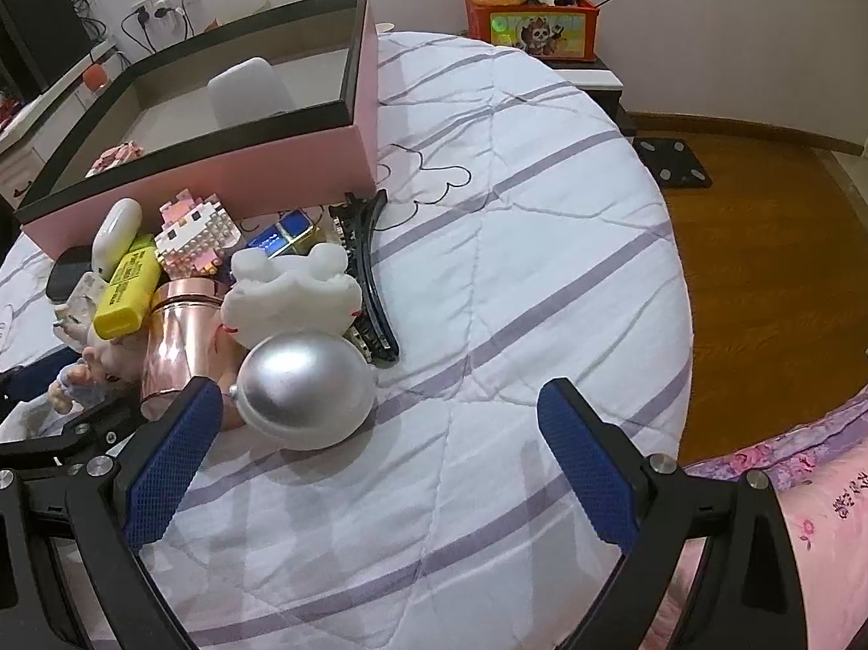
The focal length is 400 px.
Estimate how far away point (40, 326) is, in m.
0.212
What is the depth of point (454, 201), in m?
0.198
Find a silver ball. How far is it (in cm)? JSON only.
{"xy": [305, 392], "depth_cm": 12.0}
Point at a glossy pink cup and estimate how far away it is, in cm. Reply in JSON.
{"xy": [172, 346], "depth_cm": 13.7}
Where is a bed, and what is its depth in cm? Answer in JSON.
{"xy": [515, 250], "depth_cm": 17.3}
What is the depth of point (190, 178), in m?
0.202
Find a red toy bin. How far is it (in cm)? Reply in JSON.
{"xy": [534, 24], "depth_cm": 77.7}
